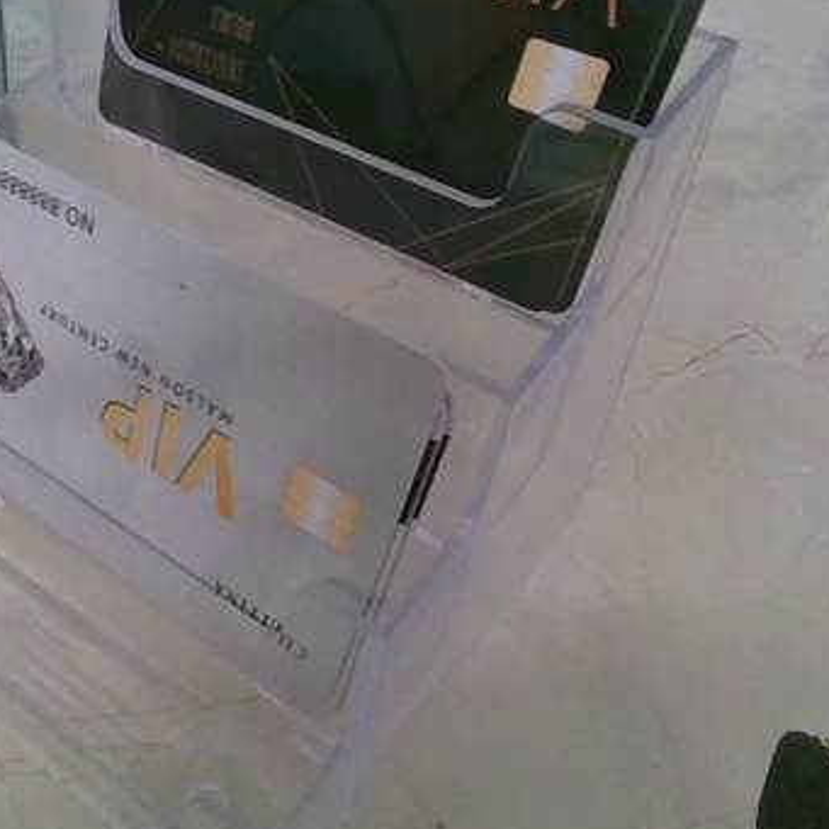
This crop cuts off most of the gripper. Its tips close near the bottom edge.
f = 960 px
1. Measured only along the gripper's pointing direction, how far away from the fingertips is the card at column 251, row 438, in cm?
5.0
